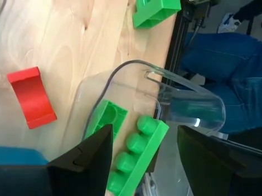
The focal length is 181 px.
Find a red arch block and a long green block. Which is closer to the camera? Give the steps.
Red arch block: at (30, 97), depth: about 18.9 cm
Long green block: at (136, 158), depth: about 26.1 cm
Compare the depths: 18.9 < 26.1
Answer: red arch block
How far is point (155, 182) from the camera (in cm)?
29.9
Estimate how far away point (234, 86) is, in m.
0.68
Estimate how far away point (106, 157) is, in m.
0.09
